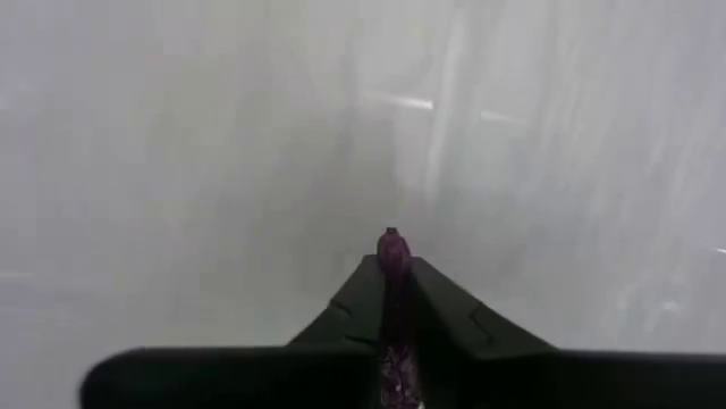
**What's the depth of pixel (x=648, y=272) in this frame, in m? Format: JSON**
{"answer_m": 0.13}

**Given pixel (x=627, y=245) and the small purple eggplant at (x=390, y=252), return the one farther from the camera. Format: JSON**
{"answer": "pixel (x=627, y=245)"}

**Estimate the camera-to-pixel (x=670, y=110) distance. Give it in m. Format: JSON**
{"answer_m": 0.12}

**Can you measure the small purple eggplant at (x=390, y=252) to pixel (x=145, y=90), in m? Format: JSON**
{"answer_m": 0.09}

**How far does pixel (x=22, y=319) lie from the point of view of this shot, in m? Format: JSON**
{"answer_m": 0.12}

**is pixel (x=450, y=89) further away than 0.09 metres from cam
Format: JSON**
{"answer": true}

